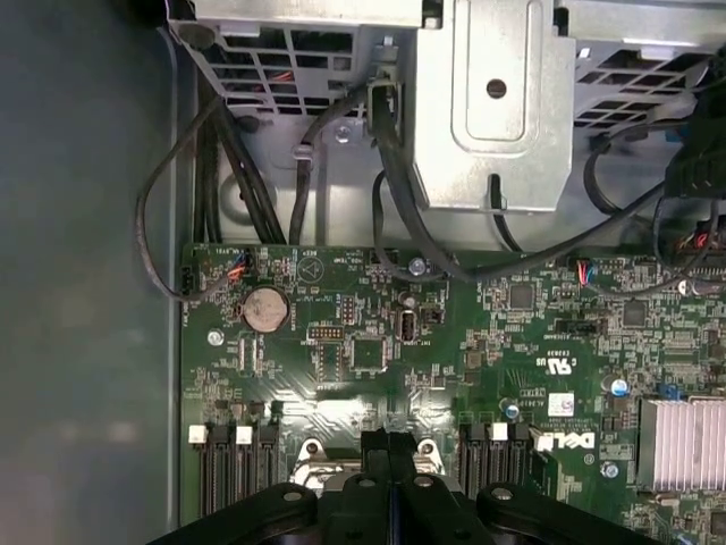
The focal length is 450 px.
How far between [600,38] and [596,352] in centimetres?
14.8

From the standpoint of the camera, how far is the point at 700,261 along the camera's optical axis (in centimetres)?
21.8

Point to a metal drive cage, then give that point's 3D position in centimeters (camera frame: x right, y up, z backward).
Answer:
[488,102], at (3.7, 5.2, -13.3)

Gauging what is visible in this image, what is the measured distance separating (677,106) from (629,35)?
0.240 ft

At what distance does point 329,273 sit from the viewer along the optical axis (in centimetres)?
21.5

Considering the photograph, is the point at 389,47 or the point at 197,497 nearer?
the point at 389,47

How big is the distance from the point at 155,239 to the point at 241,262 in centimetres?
3.6

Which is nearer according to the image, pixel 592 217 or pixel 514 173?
pixel 514 173

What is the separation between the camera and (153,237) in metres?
0.18

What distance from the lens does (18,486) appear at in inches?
4.22

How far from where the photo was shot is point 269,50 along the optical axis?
0.15m

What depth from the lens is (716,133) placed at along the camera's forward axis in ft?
0.52

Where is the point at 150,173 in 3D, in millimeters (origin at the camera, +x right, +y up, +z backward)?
(-85, 42, -178)

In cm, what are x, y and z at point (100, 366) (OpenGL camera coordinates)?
(-8.5, -2.8, -14.4)

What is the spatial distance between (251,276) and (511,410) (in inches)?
5.50

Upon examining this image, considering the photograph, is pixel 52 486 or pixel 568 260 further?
pixel 568 260

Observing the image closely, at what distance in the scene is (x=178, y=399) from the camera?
0.21m

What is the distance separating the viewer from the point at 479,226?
231 mm
